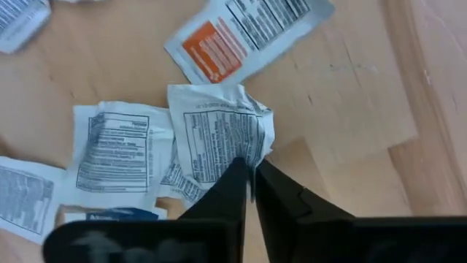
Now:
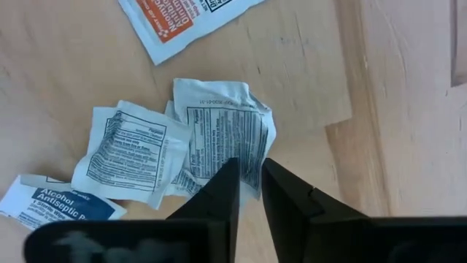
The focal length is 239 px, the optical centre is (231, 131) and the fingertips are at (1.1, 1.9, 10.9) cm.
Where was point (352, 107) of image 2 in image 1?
[417, 126]
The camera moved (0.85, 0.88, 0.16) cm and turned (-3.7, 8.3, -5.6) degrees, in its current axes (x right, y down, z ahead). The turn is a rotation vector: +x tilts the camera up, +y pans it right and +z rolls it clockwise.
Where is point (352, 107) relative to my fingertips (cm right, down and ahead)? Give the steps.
Same point in image 1: (417, 126)
Lens distortion: small
Without the rotation = (417, 126) rotated by (3.7, -8.3, 5.6) degrees = (367, 127)
Shift in y = 127 - 107 = 20 px
Pixels from centre = 127 - 131 = -4 px
Depth = (focal length · move down - pixels from centre · move ahead) / shift = (239 · 0.88 - (-4) · 0.16) / 20 = (210.32 - (-0.64)) / 20 = 210.96 / 20 = 10.5 cm
Right of the camera = (x - centre x) · depth / focal length = (352 - 231) · 10.5 / 239 = 5.3 cm
Down from the camera = (y - centre y) · depth / focal length = (107 - 131) · 10.5 / 239 = -1.1 cm
From the fingertips = (right, down, depth) - fingertips = (5.3, -1.1, 10.5) - (1.1, 1.9, 10.9) = (4.2, -3.0, -0.4) cm
Between the fingers? no
